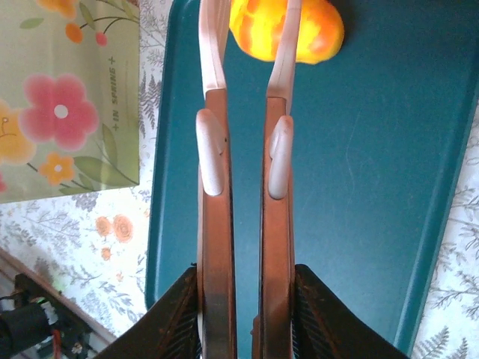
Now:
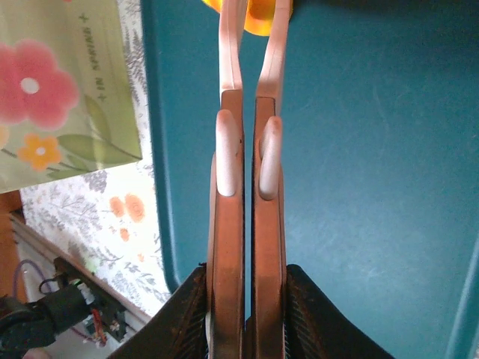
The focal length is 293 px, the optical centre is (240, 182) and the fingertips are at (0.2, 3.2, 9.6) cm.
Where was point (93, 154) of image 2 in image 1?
[100, 176]
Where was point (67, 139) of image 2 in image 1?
[81, 160]
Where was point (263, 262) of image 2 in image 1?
[271, 262]
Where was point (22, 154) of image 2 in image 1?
[42, 169]
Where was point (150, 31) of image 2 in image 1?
[168, 72]
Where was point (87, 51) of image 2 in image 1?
[110, 87]
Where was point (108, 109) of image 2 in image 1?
[118, 138]
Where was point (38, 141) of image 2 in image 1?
[58, 159]
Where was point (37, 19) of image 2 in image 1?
[77, 59]
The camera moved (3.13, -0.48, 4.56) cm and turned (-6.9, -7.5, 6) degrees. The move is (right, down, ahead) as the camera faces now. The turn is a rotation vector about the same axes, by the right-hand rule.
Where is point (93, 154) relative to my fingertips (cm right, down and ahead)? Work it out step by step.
Same point in image 1: (100, 176)
Lens distortion: small
With the camera's turn undone = (100, 176) rotated by (6.9, 7.5, -6) degrees = (142, 154)
Parallax in x = 142 - 93 = 49 px
Pixels from centre = 142 - 240 = -98 px
Depth = (focal length * move right - pixels from centre * move ahead) / parallax = (293 * 3.13 - (-98) * 4.56) / 49 = (917.09 - (-446.88)) / 49 = 1363.97 / 49 = 27.8 cm
Right of the camera ≈ -14.1 cm
Down from the camera ≈ -2.7 cm
Offset = (right, down, depth) - fingertips = (-14.1, -2.7, 27.8) - (0.2, 3.2, 9.6) = (-14.3, -5.9, 18.2) cm
Between the fingers? no
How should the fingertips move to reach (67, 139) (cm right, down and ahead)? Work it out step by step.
Same point in image 1: (81, 160)
Lens distortion: small
With the camera's turn undone = (81, 160) rotated by (6.9, 7.5, -6) degrees = (123, 141)
Parallax in x = 123 - 67 = 56 px
Pixels from centre = 123 - 240 = -117 px
Depth = (focal length * move right - pixels from centre * move ahead) / parallax = (293 * 3.13 - (-117) * 4.56) / 56 = (917.09 - (-533.52)) / 56 = 1450.61 / 56 = 25.9 cm
Right of the camera ≈ -15.5 cm
Down from the camera ≈ -3.8 cm
Offset = (right, down, depth) - fingertips = (-15.5, -3.8, 25.9) - (0.2, 3.2, 9.6) = (-15.7, -7.0, 16.3) cm
Between the fingers? no
